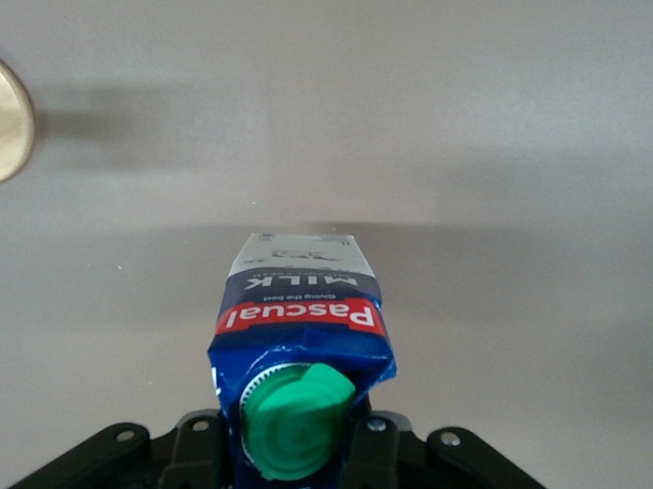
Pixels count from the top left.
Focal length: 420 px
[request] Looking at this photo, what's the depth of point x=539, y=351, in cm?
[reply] 42.5 cm
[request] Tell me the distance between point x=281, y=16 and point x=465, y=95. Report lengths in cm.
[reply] 17.2 cm
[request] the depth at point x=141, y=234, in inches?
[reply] 15.4 in
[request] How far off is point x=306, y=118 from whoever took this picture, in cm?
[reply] 37.1 cm
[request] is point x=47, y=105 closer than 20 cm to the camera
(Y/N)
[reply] N
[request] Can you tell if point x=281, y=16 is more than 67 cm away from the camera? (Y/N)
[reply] N
